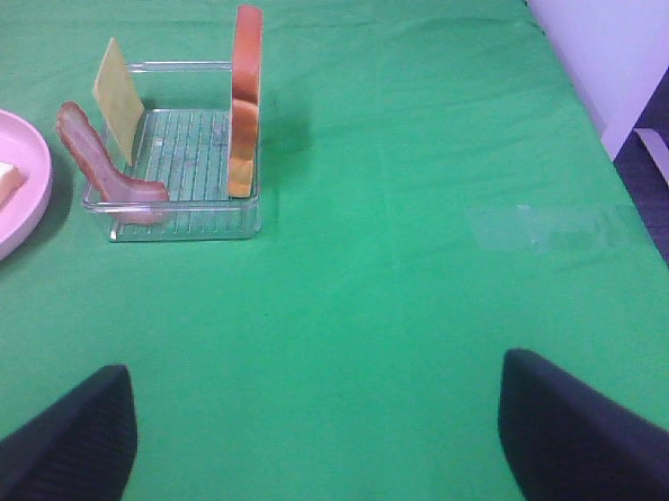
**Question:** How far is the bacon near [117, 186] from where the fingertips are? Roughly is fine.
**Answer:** Around 37 centimeters

